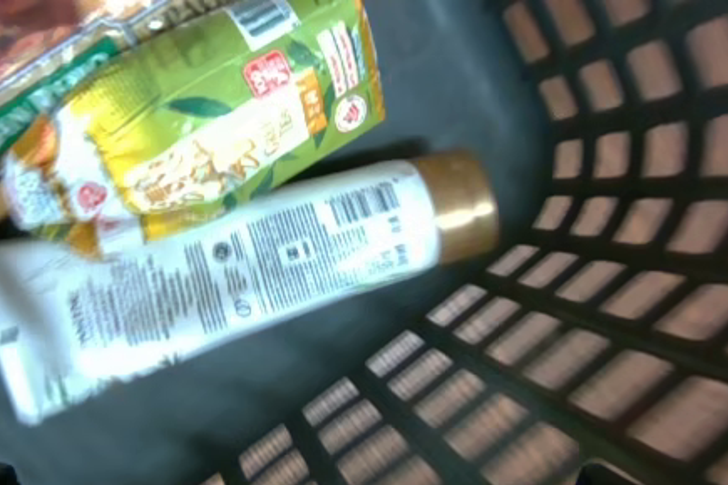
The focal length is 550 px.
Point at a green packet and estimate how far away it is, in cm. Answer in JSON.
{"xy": [208, 114], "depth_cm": 17.7}
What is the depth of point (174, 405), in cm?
24.9
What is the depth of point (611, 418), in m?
0.150
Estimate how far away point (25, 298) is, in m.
0.209
